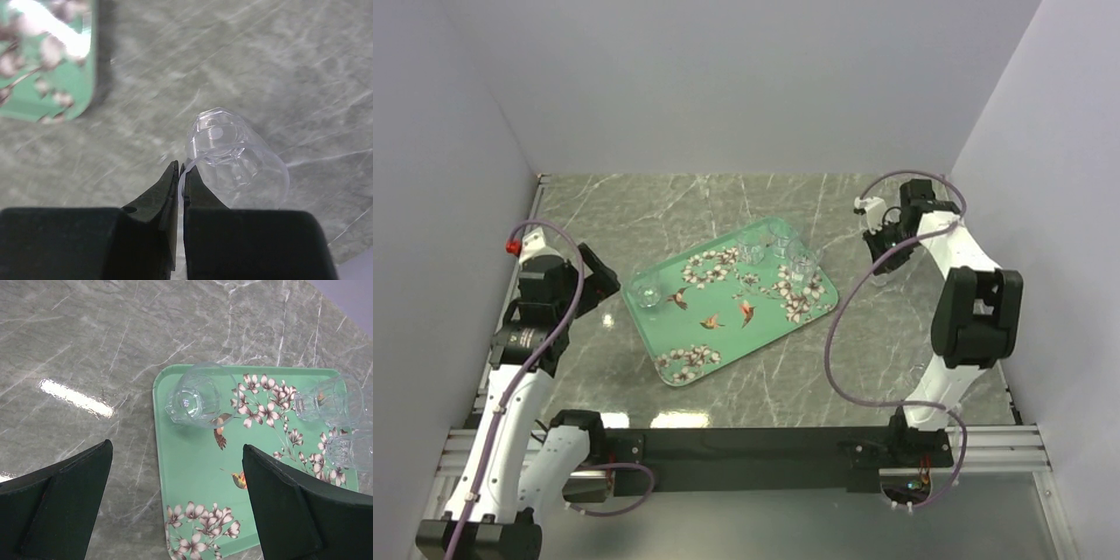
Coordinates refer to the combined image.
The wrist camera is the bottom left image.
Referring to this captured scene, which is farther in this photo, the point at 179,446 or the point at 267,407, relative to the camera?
the point at 267,407

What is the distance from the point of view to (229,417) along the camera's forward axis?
38.7cm

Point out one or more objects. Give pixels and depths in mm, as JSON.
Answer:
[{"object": "tray", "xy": [186, 472], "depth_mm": 358}, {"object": "counter", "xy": [87, 338], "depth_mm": 318}]

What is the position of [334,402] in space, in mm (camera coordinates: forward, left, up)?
(465, -307, 40)

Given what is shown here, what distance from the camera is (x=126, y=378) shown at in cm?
33.5

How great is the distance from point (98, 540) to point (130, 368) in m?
0.244

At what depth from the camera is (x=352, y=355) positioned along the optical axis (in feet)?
1.824

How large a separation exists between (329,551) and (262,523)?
0.162 ft

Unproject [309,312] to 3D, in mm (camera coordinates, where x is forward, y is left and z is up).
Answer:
(504, -276, 244)

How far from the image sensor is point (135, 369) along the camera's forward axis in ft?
1.119

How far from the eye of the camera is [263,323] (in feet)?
1.472

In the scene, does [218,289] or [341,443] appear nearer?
[218,289]

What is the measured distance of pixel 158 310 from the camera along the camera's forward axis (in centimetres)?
36.2

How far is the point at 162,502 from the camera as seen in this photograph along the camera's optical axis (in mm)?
330

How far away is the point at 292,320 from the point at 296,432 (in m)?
0.239

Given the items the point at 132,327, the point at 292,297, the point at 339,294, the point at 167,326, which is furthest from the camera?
the point at 339,294

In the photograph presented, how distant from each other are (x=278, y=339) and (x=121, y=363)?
0.322 meters

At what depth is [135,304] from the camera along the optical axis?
348mm
